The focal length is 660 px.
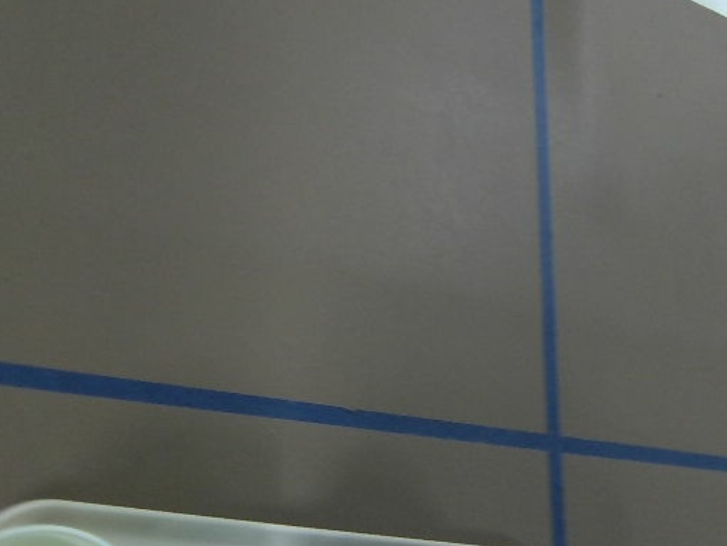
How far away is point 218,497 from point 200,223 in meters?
0.14

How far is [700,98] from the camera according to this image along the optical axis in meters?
0.55

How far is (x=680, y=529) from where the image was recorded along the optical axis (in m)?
0.42

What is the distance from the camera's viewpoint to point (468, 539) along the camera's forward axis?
1.167 ft

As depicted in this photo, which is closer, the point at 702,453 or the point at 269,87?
the point at 269,87

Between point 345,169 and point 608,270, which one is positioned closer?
point 345,169

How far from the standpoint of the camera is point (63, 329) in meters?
0.30

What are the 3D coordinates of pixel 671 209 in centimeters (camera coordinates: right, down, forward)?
(22.9, -4.8, 50.0)

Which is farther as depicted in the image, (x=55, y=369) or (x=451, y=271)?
(x=451, y=271)

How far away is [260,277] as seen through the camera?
1.141ft

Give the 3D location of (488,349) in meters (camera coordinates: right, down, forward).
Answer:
(0.074, 0.046, 0.396)

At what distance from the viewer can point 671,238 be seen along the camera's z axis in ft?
1.61

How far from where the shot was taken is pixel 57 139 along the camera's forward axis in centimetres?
32.2

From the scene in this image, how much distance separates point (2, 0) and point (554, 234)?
1.146 ft

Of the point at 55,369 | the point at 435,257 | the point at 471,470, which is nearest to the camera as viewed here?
the point at 55,369

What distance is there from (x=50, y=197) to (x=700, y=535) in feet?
1.43

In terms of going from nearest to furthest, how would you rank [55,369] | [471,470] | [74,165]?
[55,369] → [74,165] → [471,470]

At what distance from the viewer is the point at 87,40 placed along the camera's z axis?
34.3 centimetres

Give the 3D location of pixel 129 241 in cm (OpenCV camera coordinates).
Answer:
(-11.6, -1.5, 32.4)

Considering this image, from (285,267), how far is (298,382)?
0.204ft

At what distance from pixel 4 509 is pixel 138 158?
176 mm

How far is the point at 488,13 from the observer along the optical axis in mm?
475

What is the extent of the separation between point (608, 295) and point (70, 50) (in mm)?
360
